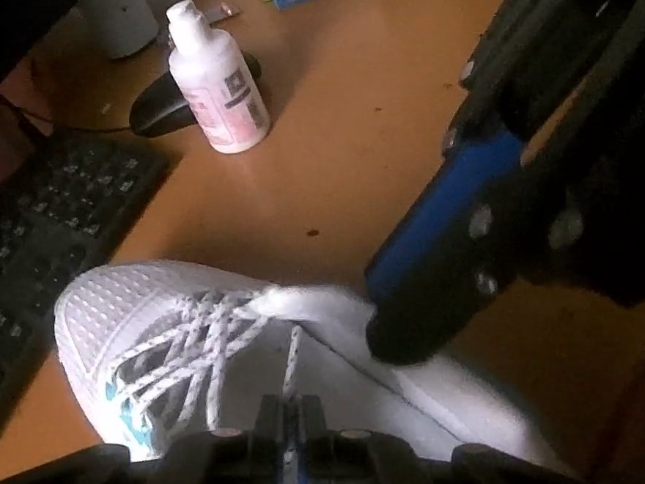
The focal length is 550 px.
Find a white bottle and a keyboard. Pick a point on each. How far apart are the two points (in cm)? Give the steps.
White bottle: at (222, 89), depth ≈ 32.0 cm
Keyboard: at (15, 276), depth ≈ 33.3 cm
Difference across the image ≈ 18.1 cm
Depth difference = 33.3 - 32.0 = 1.3 cm
Straight-line distance = √(difference across the image² + depth difference²) = √(18.1² + 1.3²) = 18.1 cm
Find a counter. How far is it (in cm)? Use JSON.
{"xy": [345, 115], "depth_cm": 35.4}
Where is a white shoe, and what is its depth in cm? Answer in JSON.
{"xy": [118, 320], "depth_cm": 23.0}
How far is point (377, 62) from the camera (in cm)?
37.7
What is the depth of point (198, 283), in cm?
23.6
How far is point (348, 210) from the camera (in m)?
0.308
